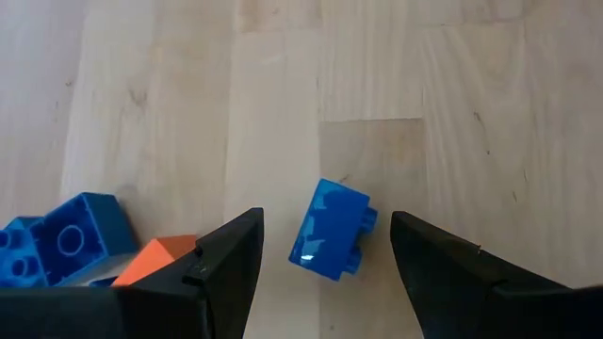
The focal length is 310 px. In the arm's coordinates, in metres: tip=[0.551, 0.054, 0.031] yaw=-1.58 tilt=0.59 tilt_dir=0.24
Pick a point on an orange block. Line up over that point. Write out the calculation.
Orange block: pixel (161, 256)
Spot straight below the gripper: (332, 225)
Gap right in the image ≈ -0.064 m
Gap up in the image ≈ -0.012 m
Image right, in the arm's axes = (cos(yaw), sin(yaw)) = (cos(-1.58), sin(-1.58)) = (-0.009, -1.000)
Image up, in the arm's axes = (-sin(yaw), cos(yaw)) = (1.000, -0.009)
Move = gap right × image right + gap up × image up = -0.064 × (-0.009, -1.000) + (-0.012) × (1.000, -0.009) = (-0.011, 0.064) m
Target = tip + move = (0.551, 0.054) + (-0.011, 0.064) = (0.540, 0.118) m
Length of the move = √((-0.011)² + 0.064²) = 0.065 m
Lined up already (within 0.02 m)? 0.065 ≥ 0.02, so no
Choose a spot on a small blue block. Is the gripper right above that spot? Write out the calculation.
Small blue block: pixel (329, 231)
Spot straight below the gripper: (332, 225)
Gap right in the image ≈ 0.000 m
Gap up in the image ≈ -0.003 m
Image right, in the arm's axes = (cos(yaw), sin(yaw)) = (cos(-1.58), sin(-1.58)) = (-0.009, -1.000)
Image up, in the arm's axes = (-sin(yaw), cos(yaw)) = (1.000, -0.009)
Move = gap right × image right + gap up × image up = 0.000 × (-0.009, -1.000) + (-0.003) × (1.000, -0.009) = (-0.003, 0.000) m
Target = tip + move = (0.551, 0.054) + (-0.003, 0.000) = (0.548, 0.054) m
Length of the move = √((-0.003)² + 0.000²) = 0.003 m
Lined up (within 0.02 m)? 0.003 < 0.02, so yes
